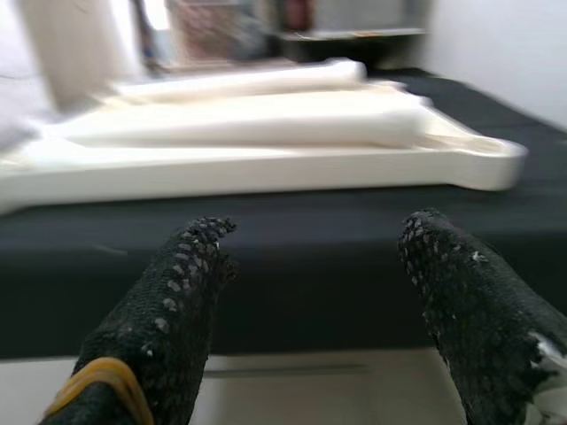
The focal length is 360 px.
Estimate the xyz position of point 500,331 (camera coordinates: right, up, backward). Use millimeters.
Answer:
(36, -21, -60)

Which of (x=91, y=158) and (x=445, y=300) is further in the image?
(x=91, y=158)

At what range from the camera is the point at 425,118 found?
14.57 inches

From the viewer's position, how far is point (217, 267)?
84 mm

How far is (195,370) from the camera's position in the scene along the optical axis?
0.069 metres

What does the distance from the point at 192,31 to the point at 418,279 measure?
130.7cm

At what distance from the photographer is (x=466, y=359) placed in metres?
0.068

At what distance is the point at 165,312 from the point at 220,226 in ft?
0.110

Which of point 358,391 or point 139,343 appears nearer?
point 139,343

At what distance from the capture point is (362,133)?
0.365 m

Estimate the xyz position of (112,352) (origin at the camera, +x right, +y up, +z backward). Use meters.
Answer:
(-0.027, -0.023, -0.055)

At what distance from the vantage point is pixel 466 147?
364 millimetres

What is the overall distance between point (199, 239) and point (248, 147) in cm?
28.6

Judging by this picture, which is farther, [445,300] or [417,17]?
[417,17]

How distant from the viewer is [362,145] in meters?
0.371

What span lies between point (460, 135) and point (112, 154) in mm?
353

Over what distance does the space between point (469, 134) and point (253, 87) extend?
36.2 cm

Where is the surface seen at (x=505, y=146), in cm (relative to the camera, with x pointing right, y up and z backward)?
(20.9, 5.7, -34.1)

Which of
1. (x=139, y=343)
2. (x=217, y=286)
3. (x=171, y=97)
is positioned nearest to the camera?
(x=139, y=343)

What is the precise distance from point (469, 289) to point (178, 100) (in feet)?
1.928

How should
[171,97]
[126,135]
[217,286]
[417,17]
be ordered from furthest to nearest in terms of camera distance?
[417,17]
[171,97]
[126,135]
[217,286]

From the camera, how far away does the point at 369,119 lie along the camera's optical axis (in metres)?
0.365

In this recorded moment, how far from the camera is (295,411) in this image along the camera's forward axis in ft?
2.524
